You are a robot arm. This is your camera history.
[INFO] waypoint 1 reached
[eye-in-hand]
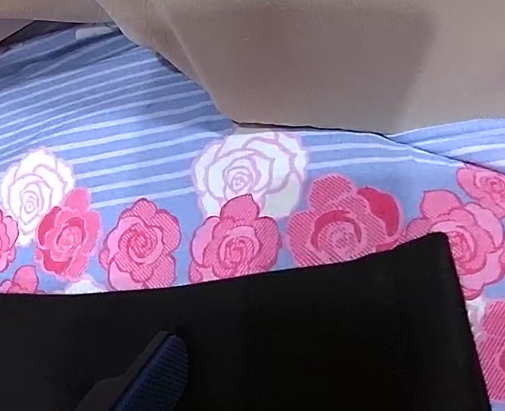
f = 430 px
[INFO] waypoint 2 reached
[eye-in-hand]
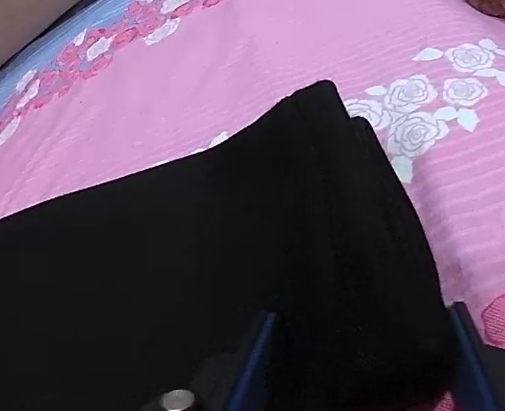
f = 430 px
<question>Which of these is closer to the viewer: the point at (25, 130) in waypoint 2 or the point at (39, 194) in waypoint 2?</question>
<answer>point at (39, 194) in waypoint 2</answer>
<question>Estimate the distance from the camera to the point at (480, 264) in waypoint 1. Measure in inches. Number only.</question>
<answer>4.9</answer>
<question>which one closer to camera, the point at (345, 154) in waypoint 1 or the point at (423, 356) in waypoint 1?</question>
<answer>point at (423, 356) in waypoint 1</answer>
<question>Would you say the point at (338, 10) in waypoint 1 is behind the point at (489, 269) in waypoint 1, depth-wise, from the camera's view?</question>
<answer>Nope.</answer>
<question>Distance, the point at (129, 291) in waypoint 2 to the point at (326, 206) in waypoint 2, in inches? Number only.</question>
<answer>3.1</answer>
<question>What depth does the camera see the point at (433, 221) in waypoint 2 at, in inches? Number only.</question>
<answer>5.2</answer>
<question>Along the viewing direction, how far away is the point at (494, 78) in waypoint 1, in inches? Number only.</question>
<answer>4.3</answer>
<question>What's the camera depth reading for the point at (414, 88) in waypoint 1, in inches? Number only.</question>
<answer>4.8</answer>
